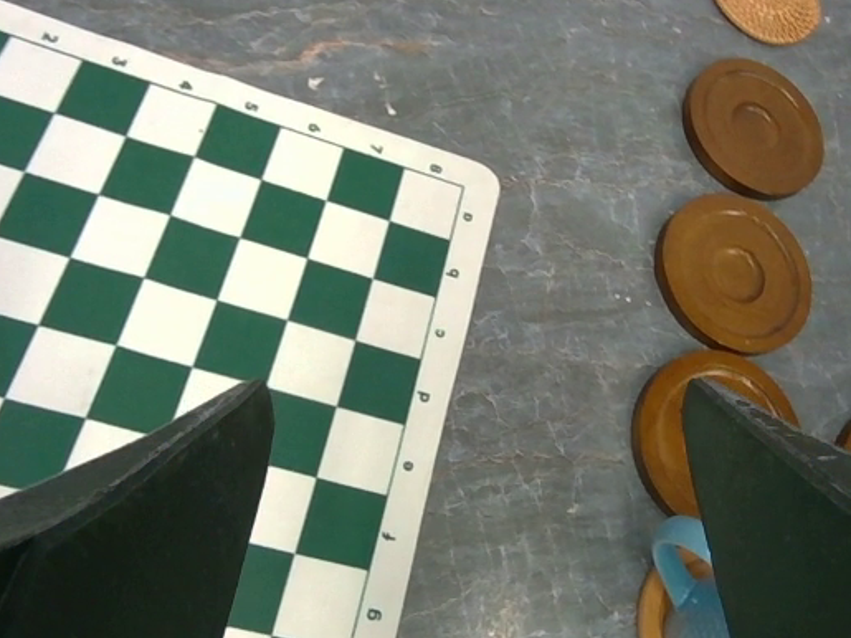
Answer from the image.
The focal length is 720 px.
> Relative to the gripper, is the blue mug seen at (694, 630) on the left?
no
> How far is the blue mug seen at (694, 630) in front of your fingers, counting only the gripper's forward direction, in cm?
approximately 1.5 cm
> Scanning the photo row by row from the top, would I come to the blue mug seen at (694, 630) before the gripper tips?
no
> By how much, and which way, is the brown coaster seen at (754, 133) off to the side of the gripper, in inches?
7.6 in right
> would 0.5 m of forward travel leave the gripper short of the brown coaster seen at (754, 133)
no
